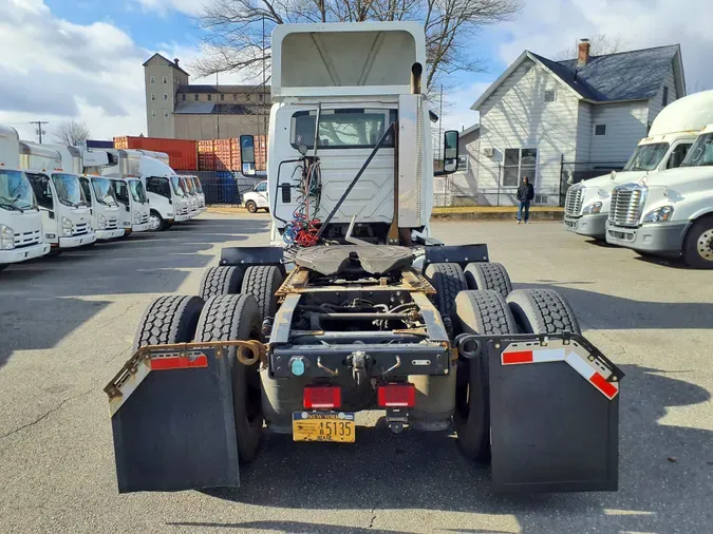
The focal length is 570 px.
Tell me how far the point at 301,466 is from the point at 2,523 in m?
1.65

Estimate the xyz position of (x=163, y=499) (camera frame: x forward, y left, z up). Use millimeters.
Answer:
(3293, 1114, -1343)

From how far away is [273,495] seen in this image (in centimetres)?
331

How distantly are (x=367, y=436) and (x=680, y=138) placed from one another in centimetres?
1155

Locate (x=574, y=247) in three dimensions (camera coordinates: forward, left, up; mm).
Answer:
(14250, -5428, 487)

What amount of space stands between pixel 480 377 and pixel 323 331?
935mm

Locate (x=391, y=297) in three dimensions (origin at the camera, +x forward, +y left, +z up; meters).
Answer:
(4.02, -0.25, -0.21)

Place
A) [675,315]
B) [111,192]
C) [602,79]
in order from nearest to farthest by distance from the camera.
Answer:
[675,315] → [111,192] → [602,79]

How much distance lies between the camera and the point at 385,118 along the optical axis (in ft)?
21.4

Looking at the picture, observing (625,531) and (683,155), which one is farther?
(683,155)

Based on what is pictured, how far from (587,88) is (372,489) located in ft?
92.4

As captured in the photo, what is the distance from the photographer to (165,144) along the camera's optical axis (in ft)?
126

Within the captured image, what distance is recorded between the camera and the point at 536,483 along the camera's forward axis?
3033 millimetres

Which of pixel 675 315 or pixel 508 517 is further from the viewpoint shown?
pixel 675 315

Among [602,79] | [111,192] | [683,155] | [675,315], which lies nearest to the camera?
[675,315]

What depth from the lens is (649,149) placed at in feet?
43.8

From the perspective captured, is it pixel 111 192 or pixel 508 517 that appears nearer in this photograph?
pixel 508 517

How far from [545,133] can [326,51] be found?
20694 mm

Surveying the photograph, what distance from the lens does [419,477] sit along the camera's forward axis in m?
3.49

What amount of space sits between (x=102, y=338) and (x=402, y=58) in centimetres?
500

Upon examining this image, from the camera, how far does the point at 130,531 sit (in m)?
2.98

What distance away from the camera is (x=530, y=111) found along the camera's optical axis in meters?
26.1

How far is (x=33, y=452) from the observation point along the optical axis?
12.6ft
